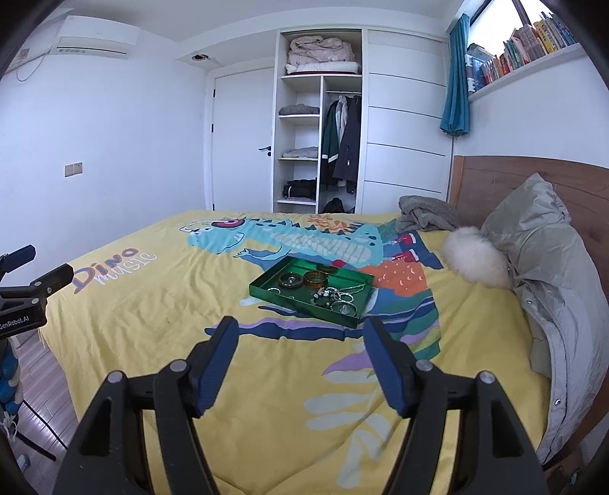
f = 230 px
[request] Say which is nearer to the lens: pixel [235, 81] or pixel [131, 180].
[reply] pixel [131, 180]
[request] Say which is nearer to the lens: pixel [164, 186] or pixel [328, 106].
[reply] pixel [328, 106]
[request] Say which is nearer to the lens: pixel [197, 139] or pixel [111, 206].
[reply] pixel [111, 206]
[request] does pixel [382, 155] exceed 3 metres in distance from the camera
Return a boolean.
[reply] false
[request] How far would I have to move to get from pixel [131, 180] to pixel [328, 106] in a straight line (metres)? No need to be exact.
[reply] about 1.9 metres
